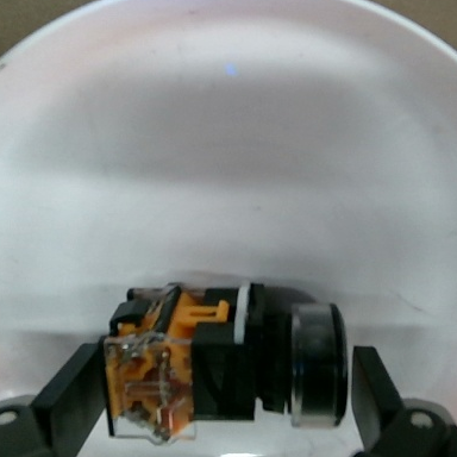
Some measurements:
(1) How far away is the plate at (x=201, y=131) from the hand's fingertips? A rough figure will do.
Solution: About 8 centimeters straight-line.
